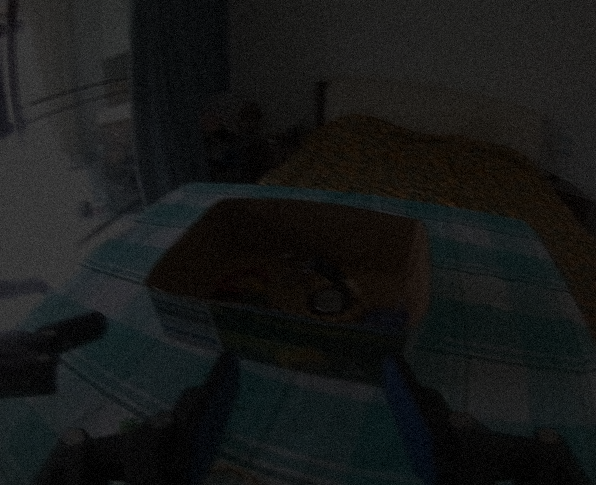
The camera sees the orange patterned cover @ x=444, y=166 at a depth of six feet.
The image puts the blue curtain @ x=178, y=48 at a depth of five feet.
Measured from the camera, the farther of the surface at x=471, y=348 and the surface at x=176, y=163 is the surface at x=176, y=163.
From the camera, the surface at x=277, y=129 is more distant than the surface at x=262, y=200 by seven feet.
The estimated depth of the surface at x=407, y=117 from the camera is seven feet.
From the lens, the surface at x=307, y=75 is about seven feet away.
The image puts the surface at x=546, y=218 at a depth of four feet.
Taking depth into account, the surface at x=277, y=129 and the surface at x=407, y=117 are four feet apart.
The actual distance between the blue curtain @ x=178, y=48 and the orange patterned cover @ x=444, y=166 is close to six feet.
